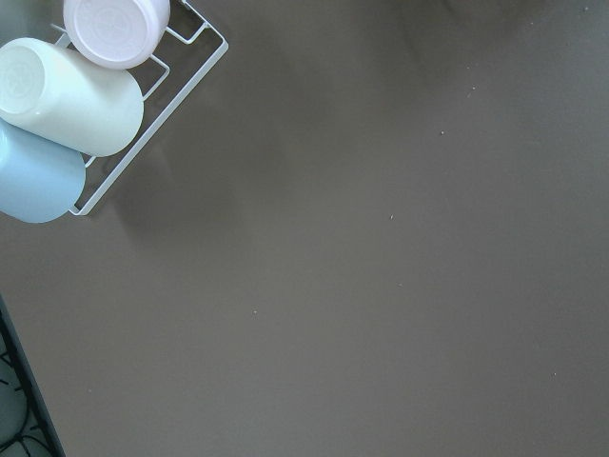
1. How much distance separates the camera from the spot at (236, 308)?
Approximately 43.7cm.
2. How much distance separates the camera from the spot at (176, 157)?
Approximately 43.6cm.
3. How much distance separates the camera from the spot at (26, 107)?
Approximately 28.6cm.
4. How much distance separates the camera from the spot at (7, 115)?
Approximately 28.8cm.
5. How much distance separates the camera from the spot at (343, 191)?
Approximately 42.1cm.
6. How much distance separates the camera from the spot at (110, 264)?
Approximately 44.9cm.
